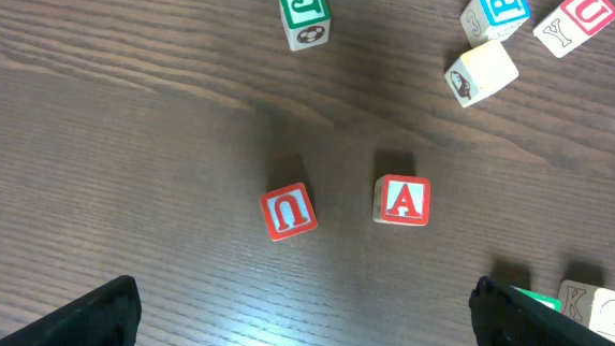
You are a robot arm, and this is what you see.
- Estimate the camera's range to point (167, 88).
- Approx. 26.3 centimeters
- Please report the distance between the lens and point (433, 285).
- Approx. 24.2 centimeters
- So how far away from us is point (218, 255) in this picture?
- Approx. 24.4 centimeters
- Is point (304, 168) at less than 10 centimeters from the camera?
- No
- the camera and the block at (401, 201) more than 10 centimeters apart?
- Yes
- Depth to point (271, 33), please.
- Approx. 27.0 centimeters
